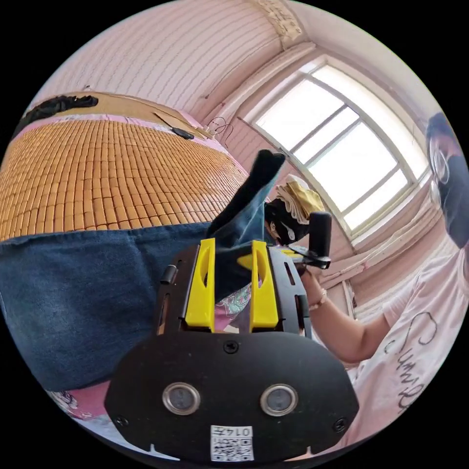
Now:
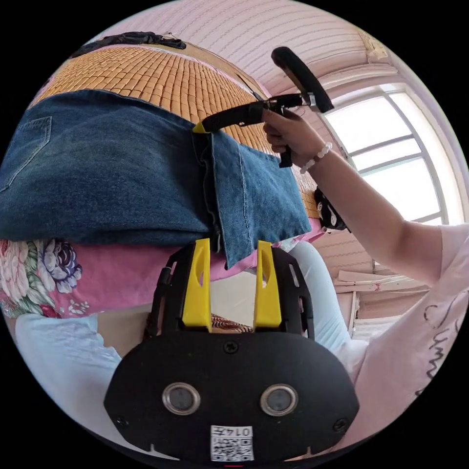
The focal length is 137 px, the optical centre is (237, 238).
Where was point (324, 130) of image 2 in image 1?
[258, 138]
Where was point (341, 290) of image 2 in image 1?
[329, 285]
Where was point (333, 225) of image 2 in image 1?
[293, 240]
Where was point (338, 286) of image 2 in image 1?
[324, 282]
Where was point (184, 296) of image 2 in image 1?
on the gripper
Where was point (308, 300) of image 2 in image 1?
on the gripper
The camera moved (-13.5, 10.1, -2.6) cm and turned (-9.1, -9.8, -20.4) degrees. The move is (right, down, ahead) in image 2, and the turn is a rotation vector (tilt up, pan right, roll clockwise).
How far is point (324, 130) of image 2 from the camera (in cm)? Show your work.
Same point in image 1: (258, 138)
Lens distortion: too large to triangulate
Estimated depth ≈ 123.5 cm
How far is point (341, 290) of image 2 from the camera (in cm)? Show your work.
Same point in image 1: (329, 285)
Lens distortion: too large to triangulate
Estimated depth ≈ 118.9 cm
